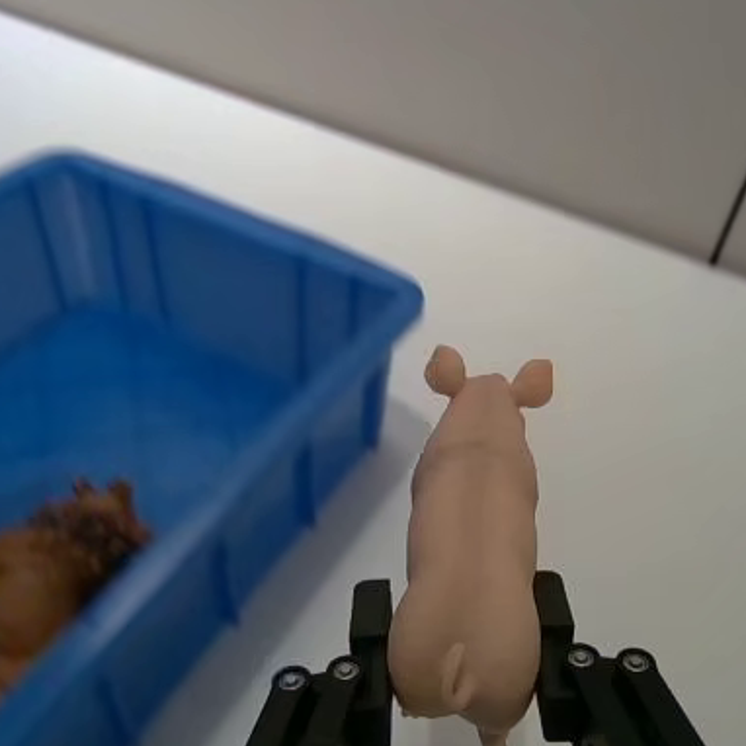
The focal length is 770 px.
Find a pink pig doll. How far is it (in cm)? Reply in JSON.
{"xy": [473, 504], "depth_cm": 16.3}
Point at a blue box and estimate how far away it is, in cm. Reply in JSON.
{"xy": [313, 280], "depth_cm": 29.8}
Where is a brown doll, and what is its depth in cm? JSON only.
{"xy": [12, 612], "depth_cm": 21.5}
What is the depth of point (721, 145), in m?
0.426
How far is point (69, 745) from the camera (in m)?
0.184
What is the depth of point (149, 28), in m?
0.556
